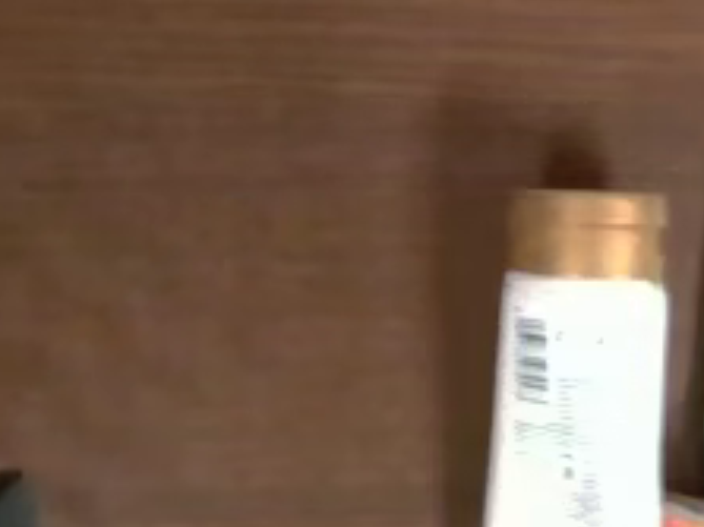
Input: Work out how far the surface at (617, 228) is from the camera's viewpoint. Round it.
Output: 29 centimeters
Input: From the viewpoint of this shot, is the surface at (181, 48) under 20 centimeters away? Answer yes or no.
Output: no
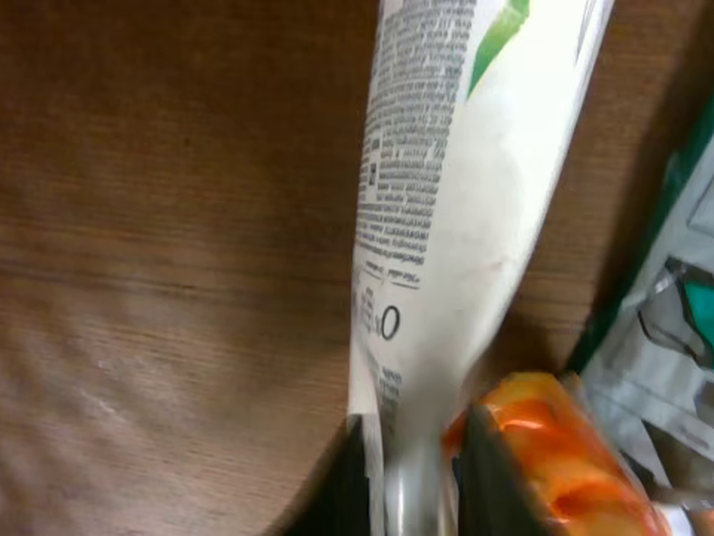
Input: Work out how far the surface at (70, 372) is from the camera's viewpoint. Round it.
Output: 20 centimeters
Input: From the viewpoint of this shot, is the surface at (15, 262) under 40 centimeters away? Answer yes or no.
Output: yes
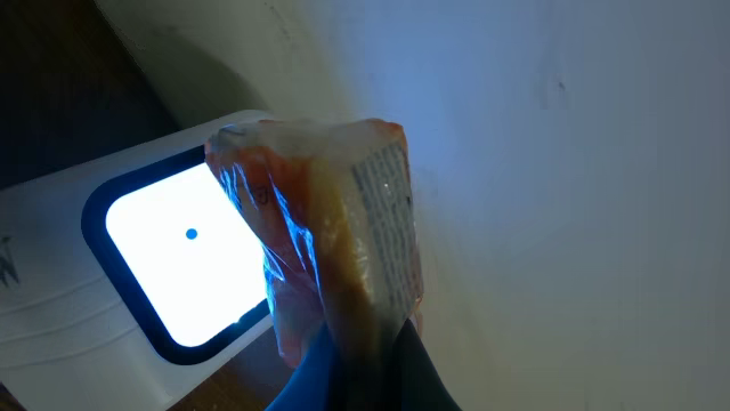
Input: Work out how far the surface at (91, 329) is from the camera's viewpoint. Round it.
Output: 12 centimeters
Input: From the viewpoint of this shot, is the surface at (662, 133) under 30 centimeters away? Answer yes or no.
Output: yes
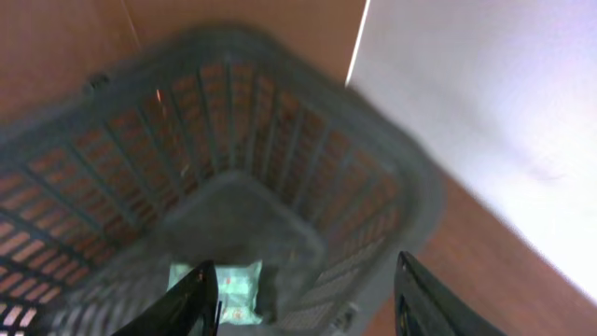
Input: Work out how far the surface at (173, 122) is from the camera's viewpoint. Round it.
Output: 35 centimeters
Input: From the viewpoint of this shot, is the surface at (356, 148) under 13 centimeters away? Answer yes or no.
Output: no
